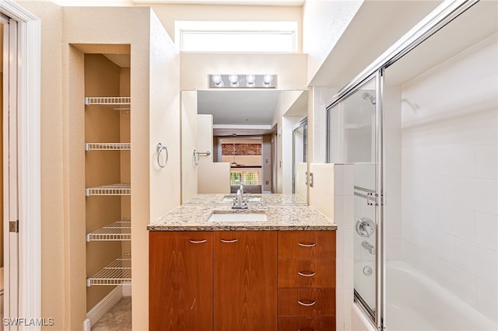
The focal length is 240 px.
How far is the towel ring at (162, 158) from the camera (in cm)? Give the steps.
Opposite edges: (160, 142), (161, 168)
Real span ≈ 18.2 cm
Span in pixels = √((161 - 160)² + (168 - 142)²) = 26 px
Distance = focal length · real span / span in pixels = 240 · 18.2 / 26 = 168.0 cm
